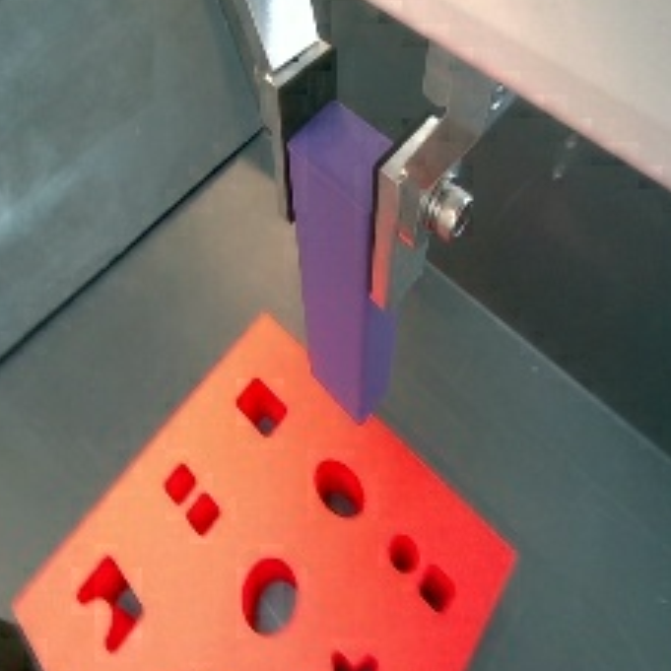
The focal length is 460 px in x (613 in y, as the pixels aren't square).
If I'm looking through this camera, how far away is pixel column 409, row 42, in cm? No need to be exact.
37 centimetres.
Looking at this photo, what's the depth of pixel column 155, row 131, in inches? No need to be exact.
19 inches.
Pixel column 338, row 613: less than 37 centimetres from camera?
Yep.
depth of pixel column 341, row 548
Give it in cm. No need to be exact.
30 centimetres.
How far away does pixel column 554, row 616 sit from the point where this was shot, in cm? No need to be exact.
32 centimetres.
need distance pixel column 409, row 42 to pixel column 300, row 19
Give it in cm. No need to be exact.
28 centimetres.
